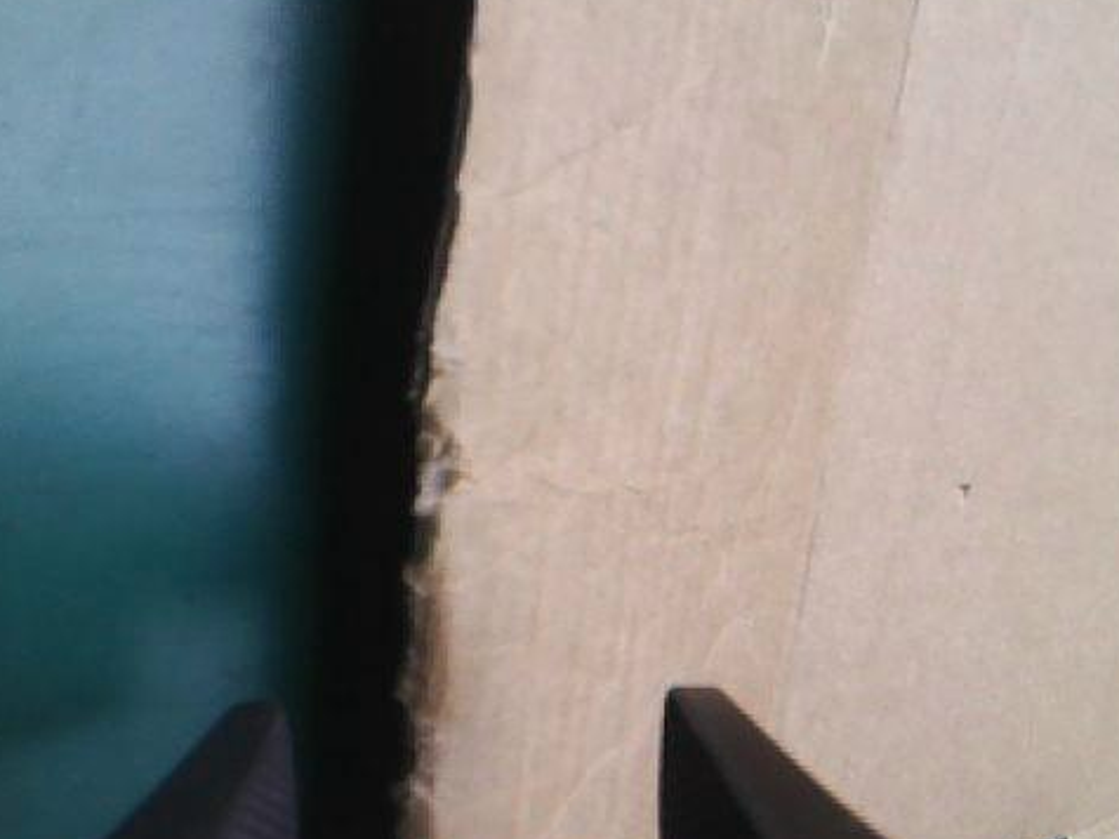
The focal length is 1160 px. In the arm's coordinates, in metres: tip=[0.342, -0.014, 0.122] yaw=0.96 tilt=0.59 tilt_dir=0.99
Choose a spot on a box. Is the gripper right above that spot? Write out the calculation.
Box: at (710, 439)
Spot straight below the gripper: (307, 638)
Offset right in the picture ≈ 0.065 m
Offset up in the picture ≈ 0.015 m
Picture right, in the arm's axes = (cos(yaw), sin(yaw)) = (cos(0.96), sin(0.96)) = (0.574, 0.819)
Picture up, in the arm's axes = (-sin(yaw), cos(yaw)) = (-0.819, 0.574)
Move = offset right · picture right + offset up · picture up = 0.065 · (0.574, 0.819) + 0.015 · (-0.819, 0.574) = (0.025, 0.062) m
Goal = tip + move = (0.342, -0.014) + (0.025, 0.062) = (0.367, 0.048) m
Length of the move = √(0.025² + 0.062²) = 0.067 m
Lined up (within 0.02 m)? 0.067 ≥ 0.02, so no
